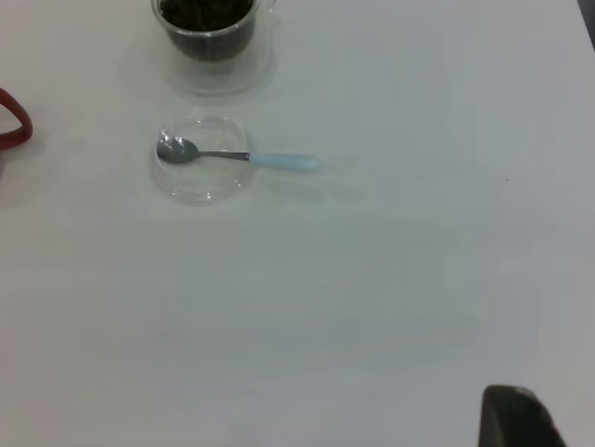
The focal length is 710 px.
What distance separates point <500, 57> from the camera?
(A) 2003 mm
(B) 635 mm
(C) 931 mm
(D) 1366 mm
(B)
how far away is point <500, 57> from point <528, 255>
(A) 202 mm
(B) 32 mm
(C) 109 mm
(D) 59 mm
(A)
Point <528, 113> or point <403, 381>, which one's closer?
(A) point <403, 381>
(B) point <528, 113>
(A)
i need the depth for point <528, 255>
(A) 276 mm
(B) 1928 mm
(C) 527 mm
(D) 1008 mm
(C)
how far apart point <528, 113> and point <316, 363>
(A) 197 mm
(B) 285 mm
(B)
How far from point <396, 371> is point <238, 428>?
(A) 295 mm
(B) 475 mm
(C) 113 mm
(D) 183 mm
(C)
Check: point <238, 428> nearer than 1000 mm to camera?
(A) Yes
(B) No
(A)
